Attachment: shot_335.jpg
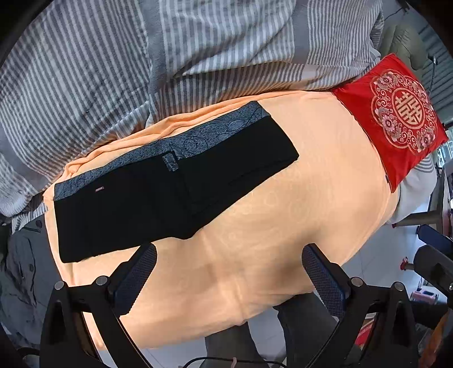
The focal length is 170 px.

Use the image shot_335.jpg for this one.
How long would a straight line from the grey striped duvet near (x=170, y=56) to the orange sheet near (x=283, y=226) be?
37.8 cm
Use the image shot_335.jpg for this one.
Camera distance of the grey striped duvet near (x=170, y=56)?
23.5 cm
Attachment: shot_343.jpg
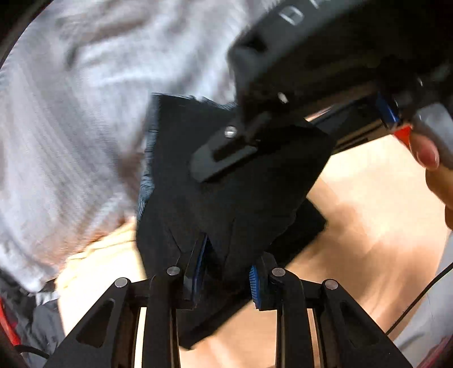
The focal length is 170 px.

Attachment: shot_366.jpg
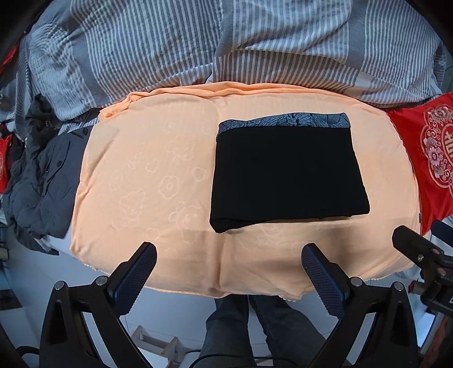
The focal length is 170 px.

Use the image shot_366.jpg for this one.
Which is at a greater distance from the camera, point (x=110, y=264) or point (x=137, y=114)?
point (x=137, y=114)
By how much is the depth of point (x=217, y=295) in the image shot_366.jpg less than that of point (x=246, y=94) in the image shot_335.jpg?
6.9 cm
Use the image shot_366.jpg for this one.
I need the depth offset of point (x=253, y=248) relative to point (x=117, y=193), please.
-5.6 cm
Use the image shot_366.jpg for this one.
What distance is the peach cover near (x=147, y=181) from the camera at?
36.2 cm
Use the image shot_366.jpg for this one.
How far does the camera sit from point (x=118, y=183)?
36.5 cm
